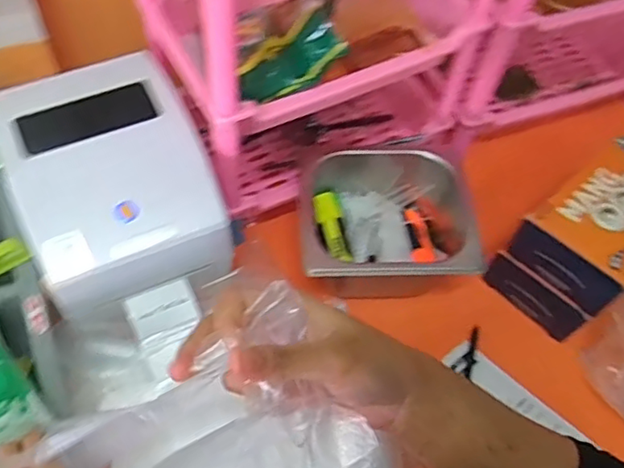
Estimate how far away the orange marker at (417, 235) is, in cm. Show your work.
Edges: (414, 206), (425, 263)
Physical size across the view ≈ 6.5 cm
Size in pixels = sqrt((425 - 414)^2 + (263 - 206)^2) = 58 px
Focal length ≈ 600 px
Depth = focal length * physical size / size in pixels = 600 * 6.5 / 58 = 67.2 cm
